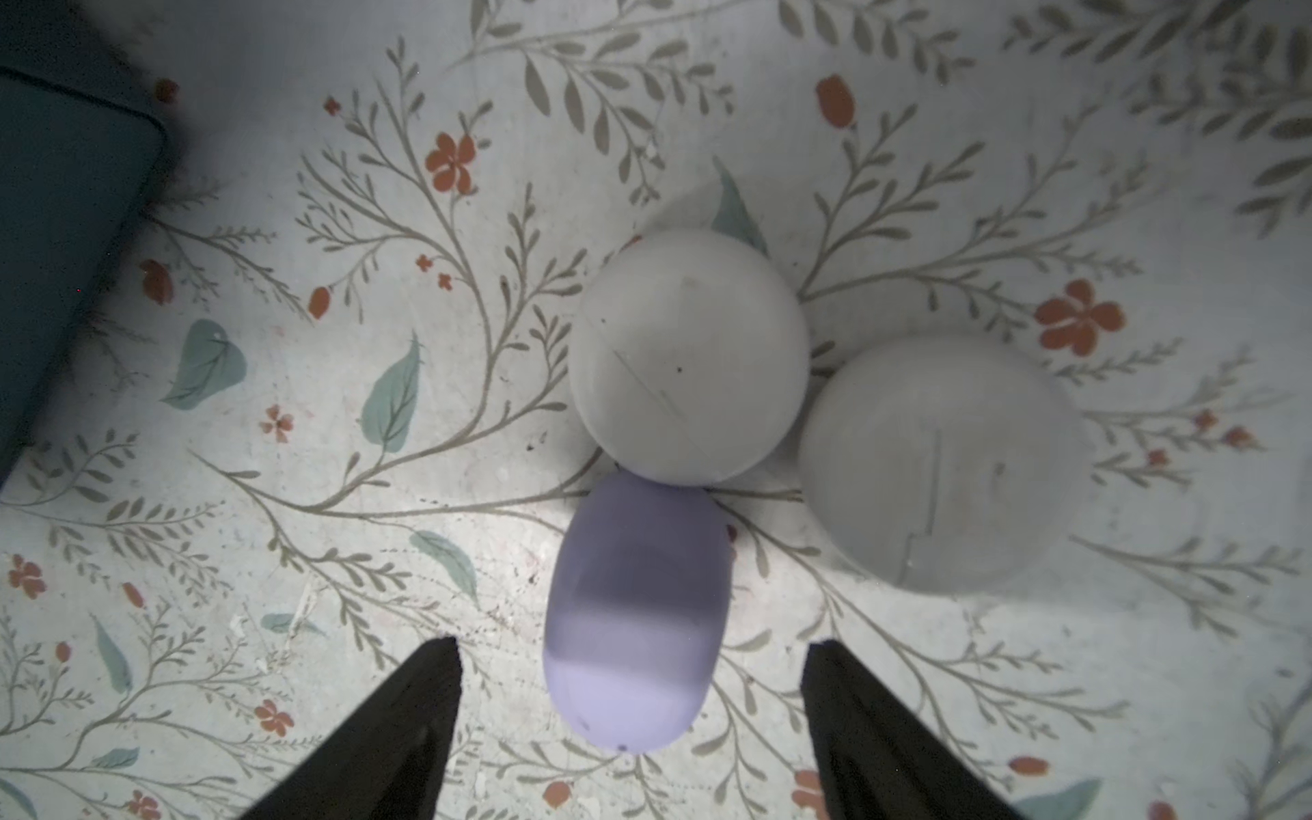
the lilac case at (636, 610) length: 0.06 meters
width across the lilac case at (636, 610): 0.04 meters
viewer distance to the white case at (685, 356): 0.09 meters
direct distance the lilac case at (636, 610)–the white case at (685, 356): 0.05 meters
